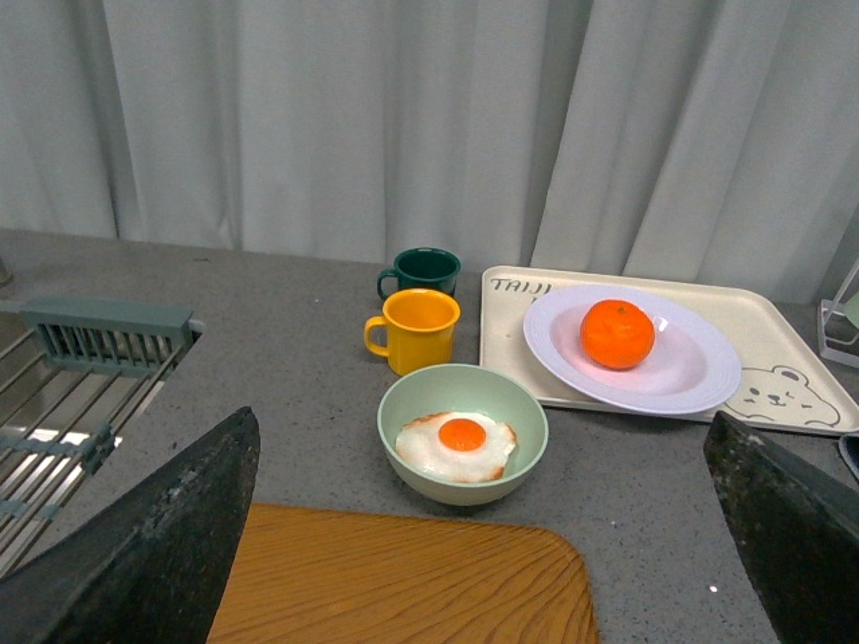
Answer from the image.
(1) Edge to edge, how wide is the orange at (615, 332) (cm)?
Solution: 7.5 cm.
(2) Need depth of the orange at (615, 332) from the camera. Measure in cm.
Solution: 54.5 cm.
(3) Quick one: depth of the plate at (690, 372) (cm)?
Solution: 57.6 cm.
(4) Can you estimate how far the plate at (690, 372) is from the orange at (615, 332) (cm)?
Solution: 10.8 cm.
